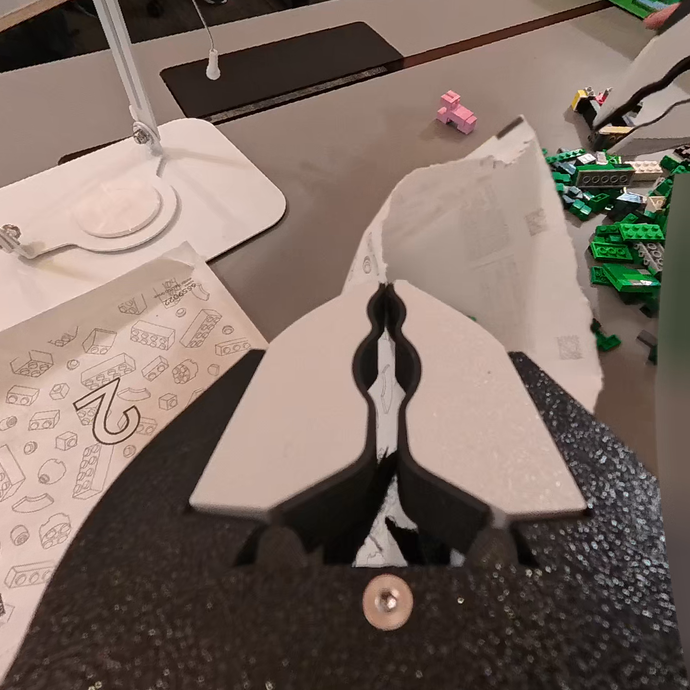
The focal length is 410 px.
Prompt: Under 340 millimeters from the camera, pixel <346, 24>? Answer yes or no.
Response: No.

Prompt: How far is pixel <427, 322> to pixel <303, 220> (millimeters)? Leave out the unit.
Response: 268

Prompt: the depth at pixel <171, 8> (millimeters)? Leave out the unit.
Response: 1845

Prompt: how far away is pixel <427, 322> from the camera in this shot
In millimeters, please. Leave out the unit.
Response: 104

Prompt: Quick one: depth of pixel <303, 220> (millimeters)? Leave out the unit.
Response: 347

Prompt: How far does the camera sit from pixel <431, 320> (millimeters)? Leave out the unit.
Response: 105

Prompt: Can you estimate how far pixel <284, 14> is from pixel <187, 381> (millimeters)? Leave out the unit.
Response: 489

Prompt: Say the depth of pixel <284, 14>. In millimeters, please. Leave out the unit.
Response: 499

